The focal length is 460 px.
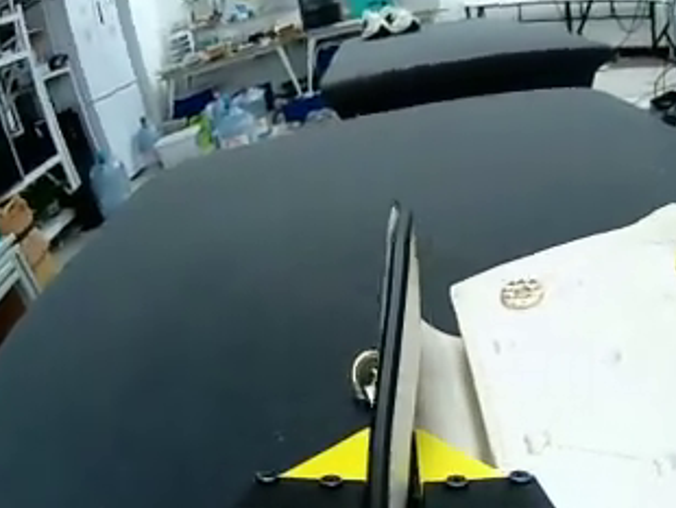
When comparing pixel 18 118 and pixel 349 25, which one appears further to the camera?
pixel 349 25

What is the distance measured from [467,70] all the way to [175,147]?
3582mm

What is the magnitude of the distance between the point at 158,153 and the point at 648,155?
4.260 meters

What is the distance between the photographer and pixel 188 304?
0.326 metres

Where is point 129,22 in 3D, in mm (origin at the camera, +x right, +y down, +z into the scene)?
(-2242, -2408, 4060)

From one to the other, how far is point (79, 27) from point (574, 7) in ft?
15.644

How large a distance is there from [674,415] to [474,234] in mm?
210

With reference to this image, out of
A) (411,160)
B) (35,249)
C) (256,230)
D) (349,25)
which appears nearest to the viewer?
(256,230)

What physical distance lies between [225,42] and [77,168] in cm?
223.6

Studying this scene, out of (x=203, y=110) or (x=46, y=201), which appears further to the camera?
(x=203, y=110)

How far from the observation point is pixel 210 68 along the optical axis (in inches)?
177.40

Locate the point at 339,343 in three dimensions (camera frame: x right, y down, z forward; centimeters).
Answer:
(0.0, 4.8, 24.7)

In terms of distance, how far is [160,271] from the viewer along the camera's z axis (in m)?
0.387

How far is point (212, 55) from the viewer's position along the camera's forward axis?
4488 mm

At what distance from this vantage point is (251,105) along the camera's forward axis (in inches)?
156.72

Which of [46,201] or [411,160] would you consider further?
[46,201]

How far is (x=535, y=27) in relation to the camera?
1.302 m

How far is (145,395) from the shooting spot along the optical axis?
0.249 metres

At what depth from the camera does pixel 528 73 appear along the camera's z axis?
0.935 meters

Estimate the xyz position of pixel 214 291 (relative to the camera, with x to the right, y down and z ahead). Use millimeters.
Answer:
(-91, 26, 331)

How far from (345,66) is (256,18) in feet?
13.519

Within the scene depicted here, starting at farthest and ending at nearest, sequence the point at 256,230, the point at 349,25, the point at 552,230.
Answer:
1. the point at 349,25
2. the point at 256,230
3. the point at 552,230

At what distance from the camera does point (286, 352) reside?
0.252 metres
